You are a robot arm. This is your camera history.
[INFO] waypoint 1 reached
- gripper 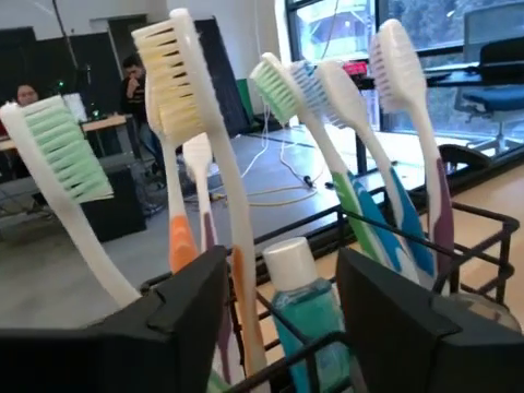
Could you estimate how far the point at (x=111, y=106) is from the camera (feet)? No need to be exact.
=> 12 feet
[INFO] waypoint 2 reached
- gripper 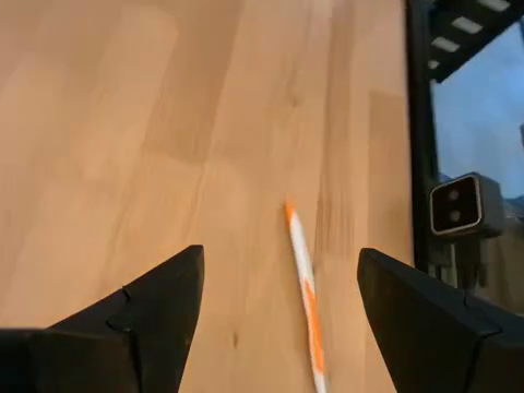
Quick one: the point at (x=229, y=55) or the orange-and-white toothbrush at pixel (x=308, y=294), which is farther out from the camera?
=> the point at (x=229, y=55)
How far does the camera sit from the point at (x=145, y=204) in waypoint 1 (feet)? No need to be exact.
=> 10 feet
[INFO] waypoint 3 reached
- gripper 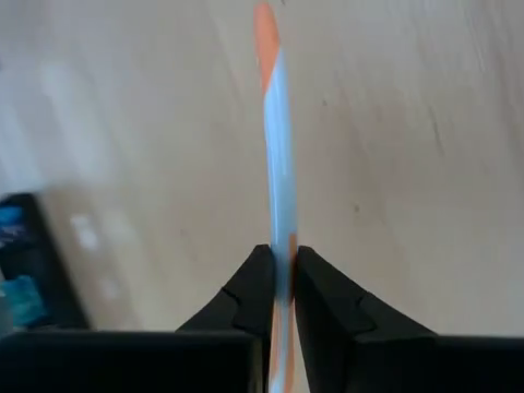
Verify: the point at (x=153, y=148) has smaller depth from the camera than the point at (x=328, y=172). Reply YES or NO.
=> NO
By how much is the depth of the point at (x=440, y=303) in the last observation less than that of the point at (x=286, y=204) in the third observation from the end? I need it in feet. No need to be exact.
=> 8 feet
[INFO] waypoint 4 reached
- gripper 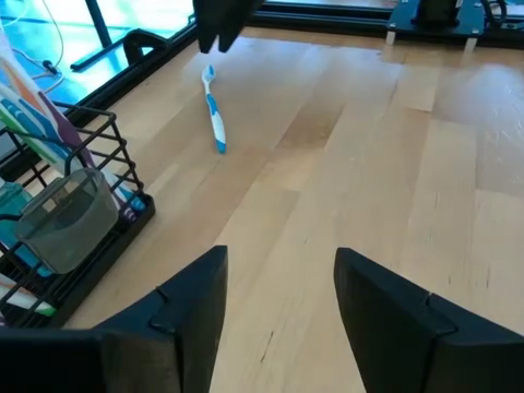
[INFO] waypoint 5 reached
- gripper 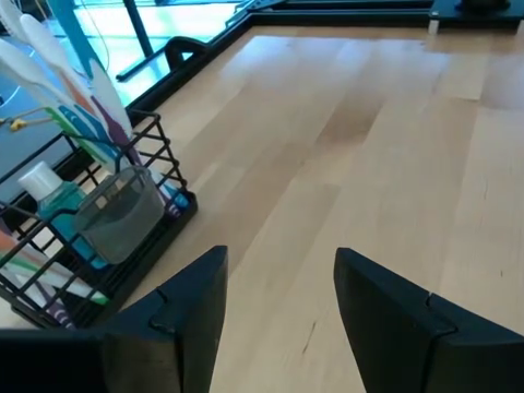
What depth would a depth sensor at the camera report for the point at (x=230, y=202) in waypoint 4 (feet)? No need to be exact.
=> 1 foot
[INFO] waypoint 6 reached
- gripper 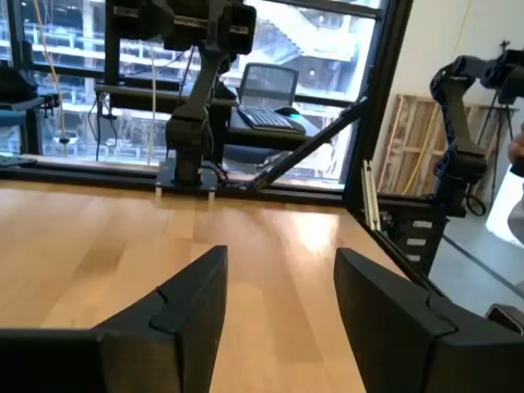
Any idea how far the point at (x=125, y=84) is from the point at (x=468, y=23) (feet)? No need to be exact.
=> 10 feet
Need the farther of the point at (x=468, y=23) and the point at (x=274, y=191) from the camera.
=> the point at (x=468, y=23)
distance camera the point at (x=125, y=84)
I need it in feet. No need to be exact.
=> 4 feet
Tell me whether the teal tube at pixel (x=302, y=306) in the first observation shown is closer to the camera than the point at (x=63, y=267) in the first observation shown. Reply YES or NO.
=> YES
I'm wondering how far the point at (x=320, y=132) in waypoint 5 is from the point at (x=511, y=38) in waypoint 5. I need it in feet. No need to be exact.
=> 1 foot
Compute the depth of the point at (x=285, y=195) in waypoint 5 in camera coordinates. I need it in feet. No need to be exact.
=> 1 foot
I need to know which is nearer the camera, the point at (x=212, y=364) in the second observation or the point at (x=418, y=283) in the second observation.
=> the point at (x=418, y=283) in the second observation
